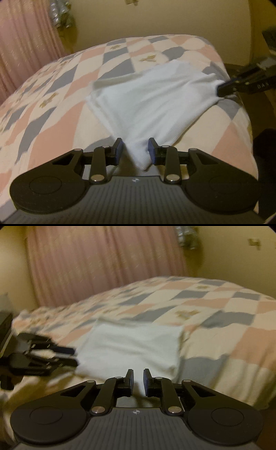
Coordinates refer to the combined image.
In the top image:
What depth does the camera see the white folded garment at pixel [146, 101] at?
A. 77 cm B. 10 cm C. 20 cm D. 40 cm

C

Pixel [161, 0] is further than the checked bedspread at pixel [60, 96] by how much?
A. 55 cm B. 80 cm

B

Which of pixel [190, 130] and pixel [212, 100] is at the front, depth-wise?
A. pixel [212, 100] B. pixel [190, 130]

B

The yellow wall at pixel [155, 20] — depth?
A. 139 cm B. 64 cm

A

